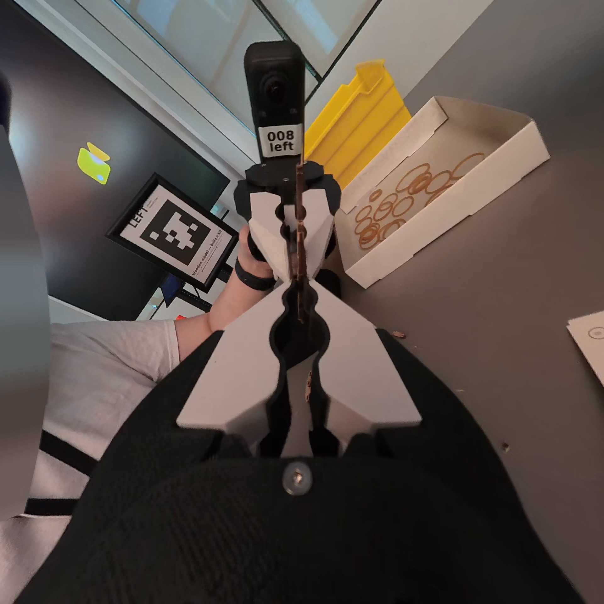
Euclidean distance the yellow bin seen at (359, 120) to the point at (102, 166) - 1.44 meters
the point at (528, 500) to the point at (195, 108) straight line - 3.01 meters
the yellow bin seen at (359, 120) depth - 0.32 meters
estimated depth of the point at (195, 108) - 2.27 meters
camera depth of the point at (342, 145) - 0.34 meters
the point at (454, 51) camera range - 0.40 meters
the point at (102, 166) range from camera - 1.22 meters
